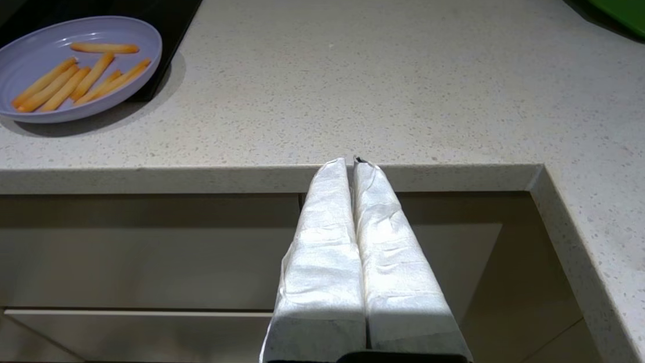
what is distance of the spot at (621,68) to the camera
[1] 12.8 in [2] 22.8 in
[1] 12.8 in
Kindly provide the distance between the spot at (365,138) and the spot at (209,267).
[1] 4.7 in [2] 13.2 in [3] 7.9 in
[3] 7.9 in
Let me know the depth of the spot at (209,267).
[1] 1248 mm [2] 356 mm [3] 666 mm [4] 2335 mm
[2] 356 mm
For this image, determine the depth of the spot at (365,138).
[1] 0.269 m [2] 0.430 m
[1] 0.269 m
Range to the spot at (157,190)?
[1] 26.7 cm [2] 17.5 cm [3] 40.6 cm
[1] 26.7 cm
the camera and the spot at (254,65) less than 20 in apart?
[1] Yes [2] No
[1] Yes
